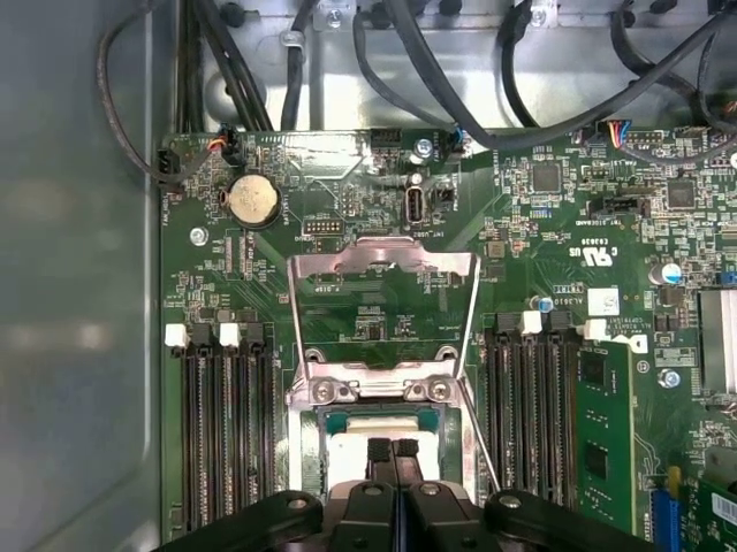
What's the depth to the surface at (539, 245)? about 19.1 centimeters
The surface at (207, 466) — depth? about 18.4 centimeters
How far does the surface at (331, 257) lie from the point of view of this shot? about 17.8 centimeters
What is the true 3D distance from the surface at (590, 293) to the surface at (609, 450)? about 6.2 centimeters
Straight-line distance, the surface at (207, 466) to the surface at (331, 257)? about 9.9 centimeters
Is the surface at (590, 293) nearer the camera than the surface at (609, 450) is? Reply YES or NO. NO
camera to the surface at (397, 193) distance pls about 19.2 centimeters
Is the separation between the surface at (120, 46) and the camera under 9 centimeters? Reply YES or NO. NO
